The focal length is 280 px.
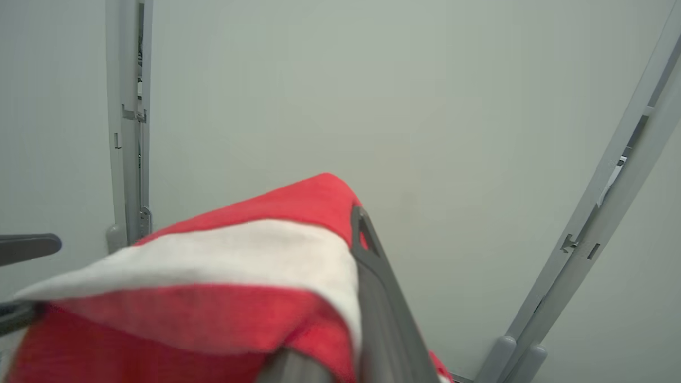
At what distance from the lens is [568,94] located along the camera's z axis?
0.472 m

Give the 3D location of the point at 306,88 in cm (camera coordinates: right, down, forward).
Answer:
(-7.2, -21.3, 57.0)

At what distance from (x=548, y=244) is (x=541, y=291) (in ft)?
0.362

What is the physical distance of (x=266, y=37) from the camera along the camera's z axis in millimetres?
556

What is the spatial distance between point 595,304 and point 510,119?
1.403 ft

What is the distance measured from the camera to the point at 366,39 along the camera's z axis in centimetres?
51.7

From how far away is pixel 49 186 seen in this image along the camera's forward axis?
476mm

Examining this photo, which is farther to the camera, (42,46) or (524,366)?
(524,366)

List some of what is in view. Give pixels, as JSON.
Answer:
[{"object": "cloth", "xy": [203, 321]}]

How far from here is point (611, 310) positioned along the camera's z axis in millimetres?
549

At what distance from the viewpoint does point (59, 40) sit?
0.427m

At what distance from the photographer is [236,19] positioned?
1.834ft

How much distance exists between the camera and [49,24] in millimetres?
406

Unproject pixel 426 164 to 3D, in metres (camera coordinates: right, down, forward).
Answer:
(0.174, -0.055, 0.561)

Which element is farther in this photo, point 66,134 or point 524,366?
point 524,366

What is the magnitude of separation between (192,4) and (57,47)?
0.865ft

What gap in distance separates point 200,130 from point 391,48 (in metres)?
0.472

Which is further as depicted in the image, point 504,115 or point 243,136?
point 243,136
